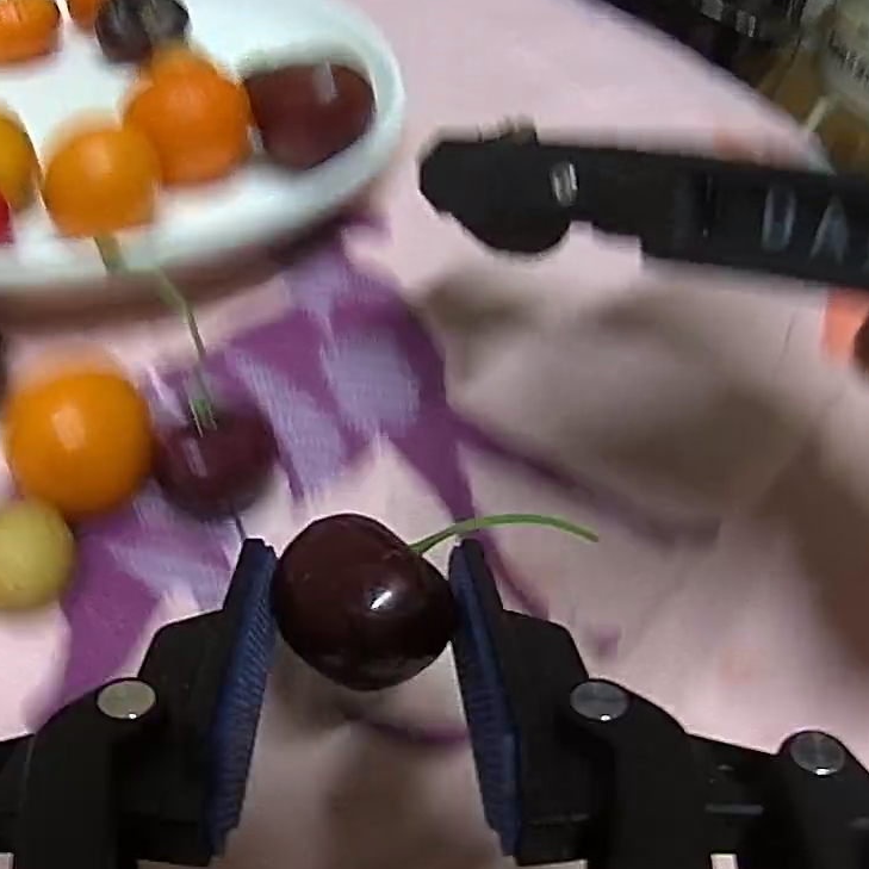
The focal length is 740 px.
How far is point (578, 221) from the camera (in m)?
0.134
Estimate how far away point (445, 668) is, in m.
0.156
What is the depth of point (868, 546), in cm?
19.1
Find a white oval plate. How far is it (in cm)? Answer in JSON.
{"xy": [253, 14], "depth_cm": 32.0}
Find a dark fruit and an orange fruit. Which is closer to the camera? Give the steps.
Dark fruit: pixel (366, 612), depth ≈ 10.3 cm
Orange fruit: pixel (74, 429), depth ≈ 14.8 cm
Compare the depths: 10.3 < 14.8
Closer to the camera: dark fruit
